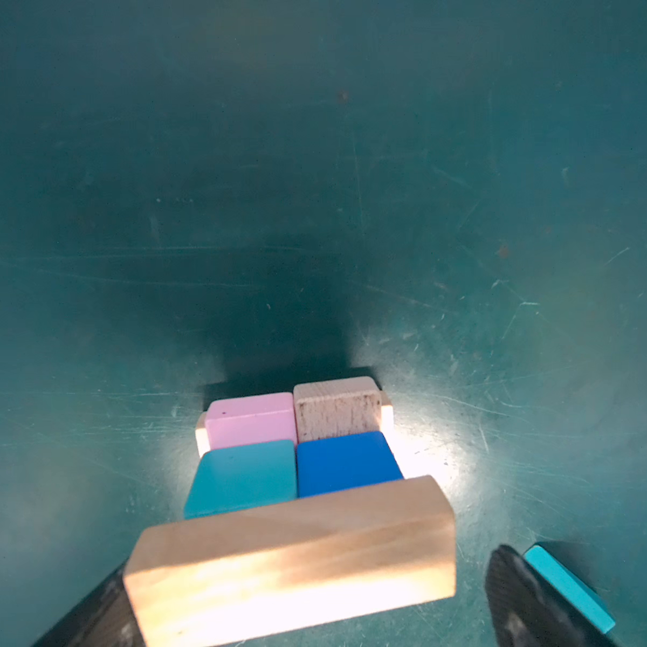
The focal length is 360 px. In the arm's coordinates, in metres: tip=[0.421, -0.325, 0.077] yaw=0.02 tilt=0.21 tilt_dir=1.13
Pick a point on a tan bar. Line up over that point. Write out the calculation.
Tan bar: at (290, 559)
Spot straight below the gripper: (318, 564)
Gap right in the picture ~ -0.008 m
Gap up in the picture ~ 0.010 m
Picture right, in the arm's axes = (cos(yaw), sin(yaw)) = (cos(0.02), sin(0.02)) = (1.000, 0.020)
Picture up, in the arm's axes = (-sin(yaw), cos(yaw)) = (-0.020, 1.000)
Move = gap right * picture right + gap up * picture up = -0.008 * (1.000, 0.020) + 0.010 * (-0.020, 1.000) = (-0.008, 0.010) m
New position = tip + move = (0.421, -0.325) + (-0.008, 0.010) = (0.413, -0.315) m
Length of the move = sqrt((-0.008)**2 + 0.010**2) = 0.013 m
Lined up before the move (within 0.02 m)? 0.013 < 0.02, so yes
